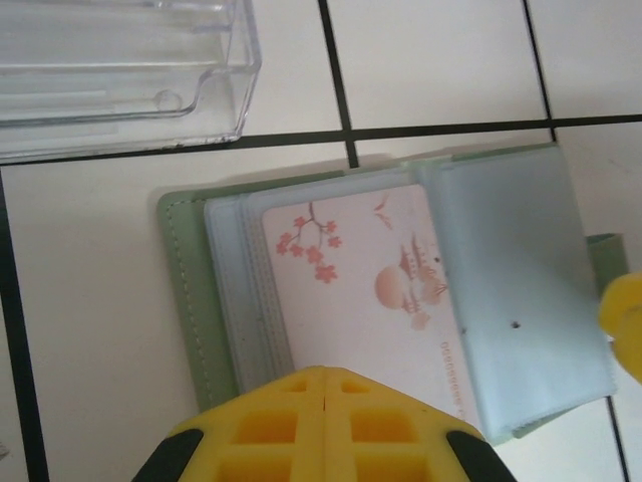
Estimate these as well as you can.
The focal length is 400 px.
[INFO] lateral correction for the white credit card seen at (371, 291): Right.
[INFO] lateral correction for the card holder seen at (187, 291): Left.
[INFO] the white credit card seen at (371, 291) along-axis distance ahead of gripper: 3.3 centimeters.
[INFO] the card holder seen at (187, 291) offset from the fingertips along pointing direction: 2.3 centimeters.
